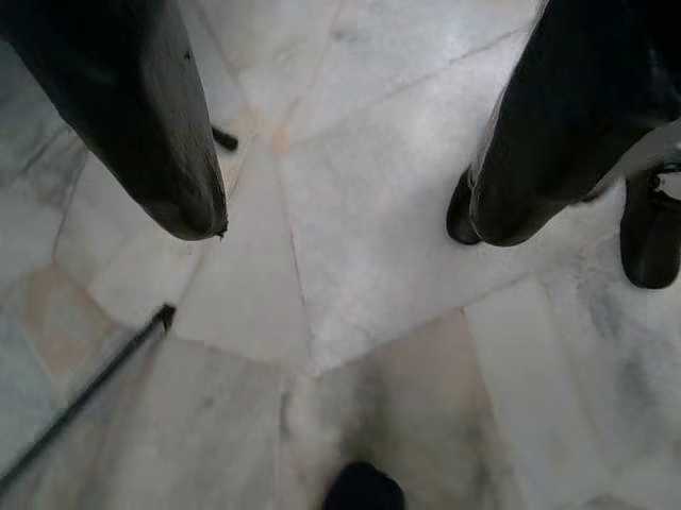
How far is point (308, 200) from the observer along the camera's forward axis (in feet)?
2.027

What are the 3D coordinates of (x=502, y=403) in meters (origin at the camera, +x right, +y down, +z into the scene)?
(0.223, 0.191, 0.574)

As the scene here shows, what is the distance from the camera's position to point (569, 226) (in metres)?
0.582

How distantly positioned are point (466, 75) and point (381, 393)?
1.556 feet

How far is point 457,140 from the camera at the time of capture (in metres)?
0.603

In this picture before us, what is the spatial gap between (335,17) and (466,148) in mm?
282

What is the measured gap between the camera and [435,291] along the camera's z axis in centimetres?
59.2

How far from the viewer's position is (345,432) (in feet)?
1.951

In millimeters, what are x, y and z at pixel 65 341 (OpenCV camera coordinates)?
(-417, 120, 642)

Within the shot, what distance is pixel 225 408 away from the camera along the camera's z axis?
0.615 metres

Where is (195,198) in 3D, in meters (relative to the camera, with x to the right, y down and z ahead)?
(-0.027, -0.012, 0.079)

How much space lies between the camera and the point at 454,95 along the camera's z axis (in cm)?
61.1

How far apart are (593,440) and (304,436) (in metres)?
0.390

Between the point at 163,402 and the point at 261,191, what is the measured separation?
343 mm

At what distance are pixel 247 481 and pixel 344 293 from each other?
12.02 inches

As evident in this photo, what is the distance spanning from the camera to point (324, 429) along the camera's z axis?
1.963 feet

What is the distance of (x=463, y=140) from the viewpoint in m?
0.602

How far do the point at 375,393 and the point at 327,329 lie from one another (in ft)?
0.364
